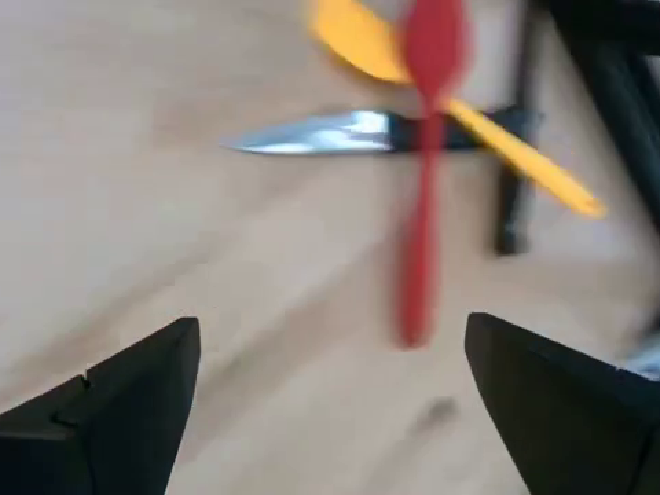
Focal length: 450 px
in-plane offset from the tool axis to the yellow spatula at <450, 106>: Right: 8 cm, up: 5 cm
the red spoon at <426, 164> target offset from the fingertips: Right: 7 cm, up: 2 cm, forward: 15 cm
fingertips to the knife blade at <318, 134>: 15 cm
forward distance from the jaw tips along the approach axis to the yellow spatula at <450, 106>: 17 cm
